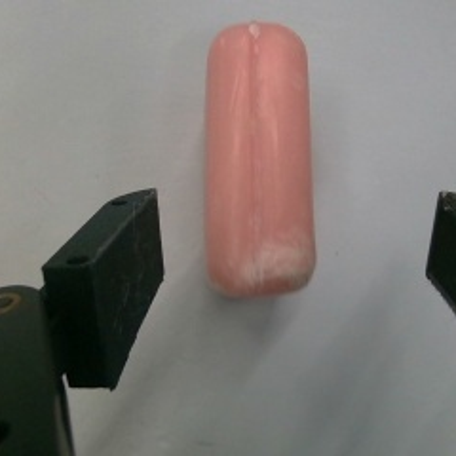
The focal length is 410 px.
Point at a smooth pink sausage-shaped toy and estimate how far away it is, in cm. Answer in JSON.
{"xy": [259, 217], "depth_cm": 10.6}
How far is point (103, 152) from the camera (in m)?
0.156
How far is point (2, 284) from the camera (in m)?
0.143
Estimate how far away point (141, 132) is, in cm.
16.0
